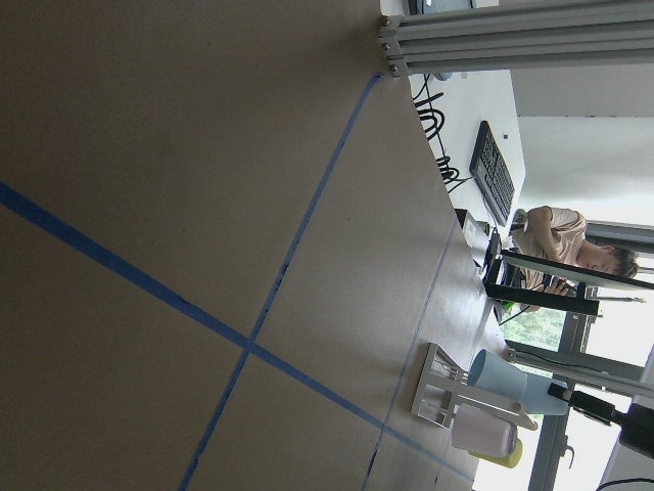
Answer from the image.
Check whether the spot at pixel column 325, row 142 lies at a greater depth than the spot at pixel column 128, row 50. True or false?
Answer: True.
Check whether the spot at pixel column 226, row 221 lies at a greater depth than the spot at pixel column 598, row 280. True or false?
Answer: False.
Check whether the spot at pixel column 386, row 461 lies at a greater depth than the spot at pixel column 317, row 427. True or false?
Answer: True.
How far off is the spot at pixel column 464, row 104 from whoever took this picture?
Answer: Around 111.7 cm.
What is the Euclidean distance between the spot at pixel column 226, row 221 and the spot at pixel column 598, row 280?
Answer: Around 93.0 cm.
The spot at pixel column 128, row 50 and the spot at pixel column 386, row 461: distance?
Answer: Around 70.6 cm.
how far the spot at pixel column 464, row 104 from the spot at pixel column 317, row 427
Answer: Around 84.5 cm.
